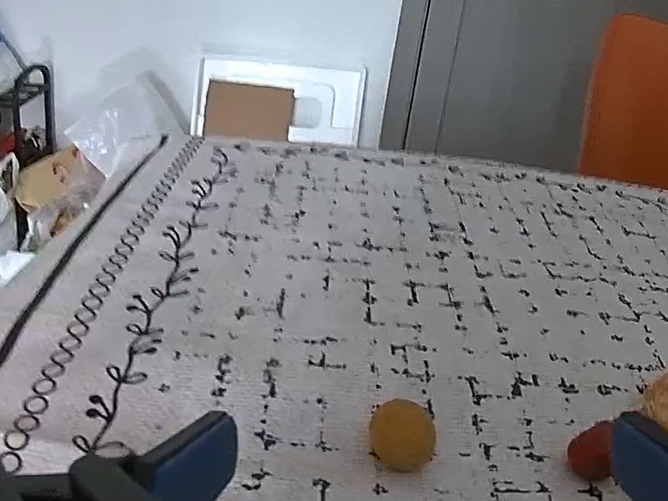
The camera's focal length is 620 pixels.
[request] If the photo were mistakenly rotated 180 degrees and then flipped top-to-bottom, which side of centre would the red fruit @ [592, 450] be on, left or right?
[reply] Left
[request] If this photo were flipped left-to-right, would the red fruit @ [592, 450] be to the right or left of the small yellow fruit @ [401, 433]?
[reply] Left
